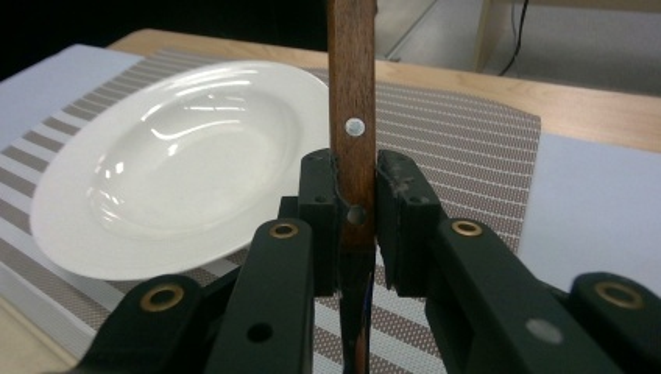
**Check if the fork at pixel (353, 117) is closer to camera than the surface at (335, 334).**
yes

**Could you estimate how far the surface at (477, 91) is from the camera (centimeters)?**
I'd estimate 32.0 centimeters.

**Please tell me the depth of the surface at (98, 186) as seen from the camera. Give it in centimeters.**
The camera is 24.1 centimeters from the surface at (98, 186).

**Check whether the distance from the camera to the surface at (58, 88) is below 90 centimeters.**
yes

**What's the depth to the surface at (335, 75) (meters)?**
The depth is 0.097 meters.

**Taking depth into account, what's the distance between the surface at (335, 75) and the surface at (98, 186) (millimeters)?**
Looks like 223 millimeters.

